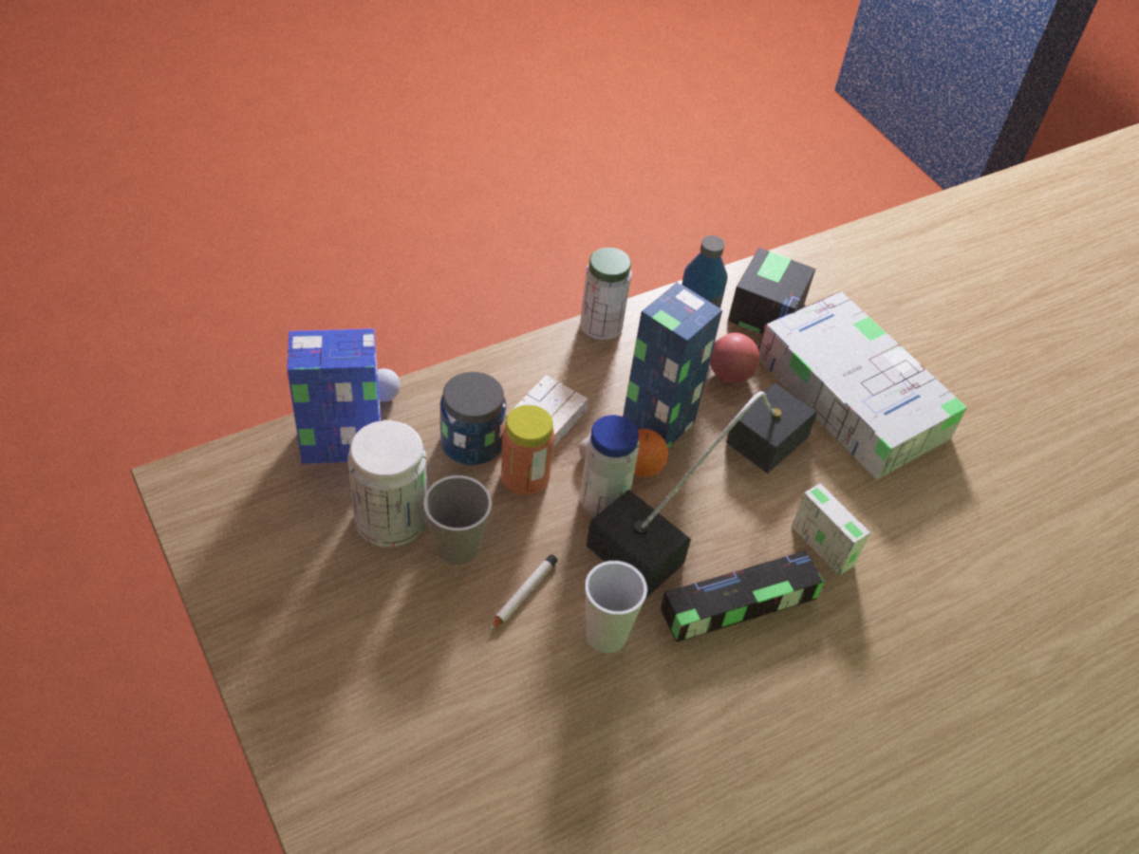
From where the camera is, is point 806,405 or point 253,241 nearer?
point 806,405

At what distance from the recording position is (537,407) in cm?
140.7

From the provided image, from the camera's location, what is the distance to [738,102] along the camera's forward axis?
3130 mm

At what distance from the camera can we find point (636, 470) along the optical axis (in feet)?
4.797

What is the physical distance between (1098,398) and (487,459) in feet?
2.812

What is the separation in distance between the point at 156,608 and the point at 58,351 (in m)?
0.668

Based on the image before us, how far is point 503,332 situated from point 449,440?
1095 mm

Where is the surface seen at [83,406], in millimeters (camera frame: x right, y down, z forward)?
(-951, -40, 2314)

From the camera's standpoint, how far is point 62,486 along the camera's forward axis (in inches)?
86.29

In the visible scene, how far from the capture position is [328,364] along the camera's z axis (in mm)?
1340

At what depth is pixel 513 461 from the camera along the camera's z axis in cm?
140.9

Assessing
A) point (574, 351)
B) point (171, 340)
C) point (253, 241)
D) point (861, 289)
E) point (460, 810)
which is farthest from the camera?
point (253, 241)

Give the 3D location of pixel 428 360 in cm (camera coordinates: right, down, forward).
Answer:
(-29.3, -13.9, 246.2)

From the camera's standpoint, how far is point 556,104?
306.0cm

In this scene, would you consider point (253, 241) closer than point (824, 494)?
No

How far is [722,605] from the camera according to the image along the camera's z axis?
4.383 ft

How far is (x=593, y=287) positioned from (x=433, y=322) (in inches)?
40.17
